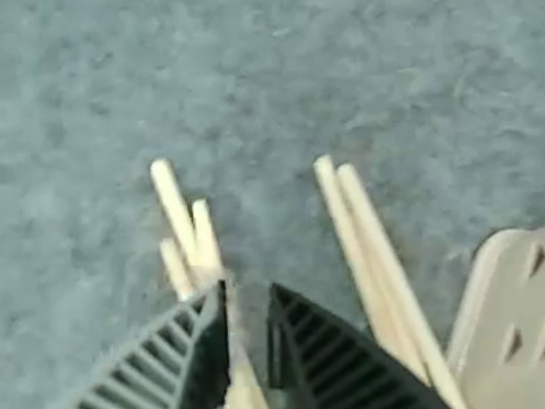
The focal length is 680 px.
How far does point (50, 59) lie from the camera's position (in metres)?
0.196

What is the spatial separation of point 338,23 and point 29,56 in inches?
3.82

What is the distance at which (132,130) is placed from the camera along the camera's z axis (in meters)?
0.197

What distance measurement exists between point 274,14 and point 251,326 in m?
0.100

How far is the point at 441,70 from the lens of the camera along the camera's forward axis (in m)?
0.235

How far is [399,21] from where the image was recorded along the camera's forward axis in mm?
235

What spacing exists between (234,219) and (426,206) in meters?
0.063

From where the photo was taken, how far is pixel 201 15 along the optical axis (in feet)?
0.702

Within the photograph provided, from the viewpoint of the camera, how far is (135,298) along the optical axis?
0.184 metres

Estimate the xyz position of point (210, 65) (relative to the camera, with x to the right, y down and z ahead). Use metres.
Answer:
(-0.019, -0.042, 0.210)

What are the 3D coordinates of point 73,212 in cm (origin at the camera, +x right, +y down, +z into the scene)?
(-5.3, 0.2, 18.5)

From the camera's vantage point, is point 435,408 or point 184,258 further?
point 184,258

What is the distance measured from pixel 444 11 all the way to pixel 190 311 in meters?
0.166

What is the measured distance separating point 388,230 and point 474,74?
7.0cm

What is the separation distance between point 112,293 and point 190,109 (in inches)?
2.31

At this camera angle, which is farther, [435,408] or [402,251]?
[402,251]

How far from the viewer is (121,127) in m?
0.196

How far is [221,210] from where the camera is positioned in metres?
0.197

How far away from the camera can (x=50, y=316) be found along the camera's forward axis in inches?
6.95

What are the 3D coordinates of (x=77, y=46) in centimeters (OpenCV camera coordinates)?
(-5.6, -4.5, 20.0)
